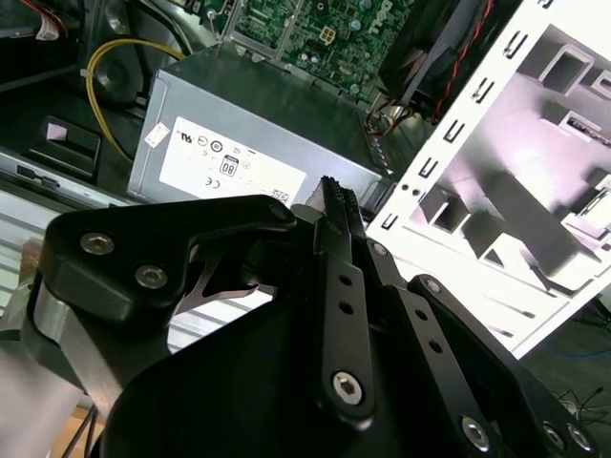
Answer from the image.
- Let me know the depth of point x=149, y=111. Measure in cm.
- It's 20.4 cm away.
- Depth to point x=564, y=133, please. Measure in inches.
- Roughly 13.8 in.
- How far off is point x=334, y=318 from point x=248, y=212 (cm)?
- I'd say 4.4 cm.
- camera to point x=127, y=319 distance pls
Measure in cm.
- 6.9 cm.
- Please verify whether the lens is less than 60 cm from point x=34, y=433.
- Yes
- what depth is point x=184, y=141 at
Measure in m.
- The depth is 0.212 m.
